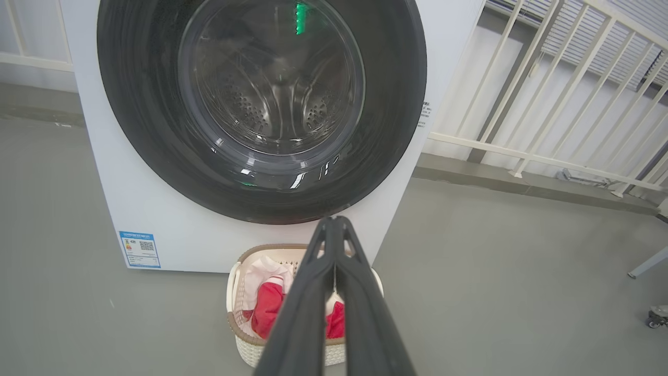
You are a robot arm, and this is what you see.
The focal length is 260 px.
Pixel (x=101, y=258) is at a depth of 61.7 cm.
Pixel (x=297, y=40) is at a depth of 40.7 cm.
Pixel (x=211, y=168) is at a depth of 45.7 cm.
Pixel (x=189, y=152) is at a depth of 43.4 cm.
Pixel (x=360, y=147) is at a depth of 47.8 cm.
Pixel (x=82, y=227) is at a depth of 67.8 cm.
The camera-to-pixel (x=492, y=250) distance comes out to 106.0 cm.
